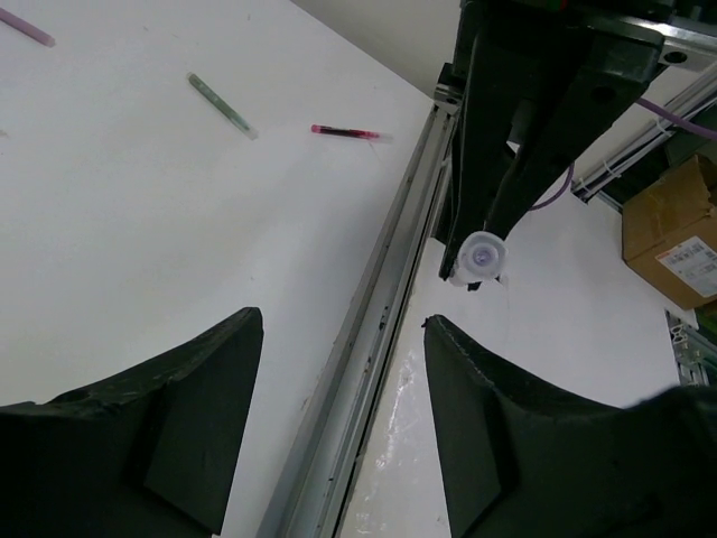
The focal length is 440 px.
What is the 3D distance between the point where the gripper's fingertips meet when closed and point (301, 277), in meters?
0.344

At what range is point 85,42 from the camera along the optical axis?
516 millimetres

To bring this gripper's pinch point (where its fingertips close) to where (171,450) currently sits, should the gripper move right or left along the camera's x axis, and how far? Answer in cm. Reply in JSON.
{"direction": "left", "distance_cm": 2.8}

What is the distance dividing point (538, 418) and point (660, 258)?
919 mm

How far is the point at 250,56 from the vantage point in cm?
64.2

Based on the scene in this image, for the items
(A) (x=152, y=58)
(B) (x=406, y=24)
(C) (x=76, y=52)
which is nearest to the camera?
(C) (x=76, y=52)

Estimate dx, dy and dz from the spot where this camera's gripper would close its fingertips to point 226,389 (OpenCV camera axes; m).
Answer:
(-0.028, 0.013, -0.037)

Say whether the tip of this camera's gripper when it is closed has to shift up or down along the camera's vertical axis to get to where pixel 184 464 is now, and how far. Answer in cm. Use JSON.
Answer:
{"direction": "down", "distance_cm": 2.1}

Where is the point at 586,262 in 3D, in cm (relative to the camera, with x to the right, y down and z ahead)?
(40.5, -1.8, 77.8)

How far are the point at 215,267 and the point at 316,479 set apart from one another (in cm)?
22.5

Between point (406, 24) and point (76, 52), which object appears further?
point (406, 24)

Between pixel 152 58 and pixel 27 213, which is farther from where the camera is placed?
pixel 152 58

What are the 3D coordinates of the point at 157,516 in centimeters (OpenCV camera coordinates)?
(-3.6, 4.4, 7.8)

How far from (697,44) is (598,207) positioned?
34.59 inches

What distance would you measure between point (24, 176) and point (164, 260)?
0.479 feet

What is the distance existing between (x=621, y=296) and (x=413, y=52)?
588mm

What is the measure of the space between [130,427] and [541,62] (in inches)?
6.17

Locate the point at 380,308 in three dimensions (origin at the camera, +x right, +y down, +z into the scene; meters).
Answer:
(0.026, 0.042, 0.518)

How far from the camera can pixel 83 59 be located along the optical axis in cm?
50.1

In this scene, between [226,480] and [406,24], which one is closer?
[226,480]

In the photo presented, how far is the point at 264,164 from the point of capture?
0.548m

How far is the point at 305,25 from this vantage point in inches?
29.69

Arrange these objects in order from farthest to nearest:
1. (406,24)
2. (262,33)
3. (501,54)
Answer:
(406,24), (262,33), (501,54)

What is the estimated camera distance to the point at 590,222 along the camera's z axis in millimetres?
863

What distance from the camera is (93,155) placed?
447mm

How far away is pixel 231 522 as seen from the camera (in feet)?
1.123

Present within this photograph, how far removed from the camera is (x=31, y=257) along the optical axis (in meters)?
0.372
